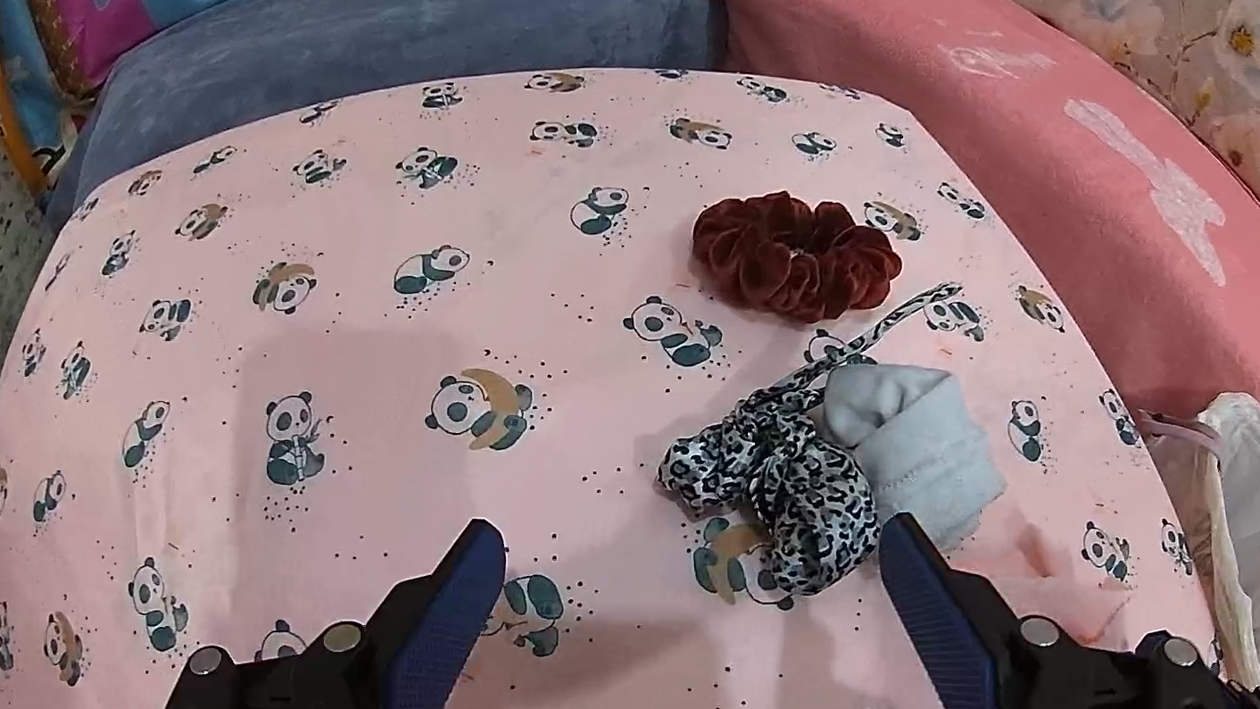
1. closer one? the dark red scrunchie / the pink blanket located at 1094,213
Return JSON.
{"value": "dark red scrunchie"}
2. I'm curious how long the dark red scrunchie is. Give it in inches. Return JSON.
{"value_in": 3.2}
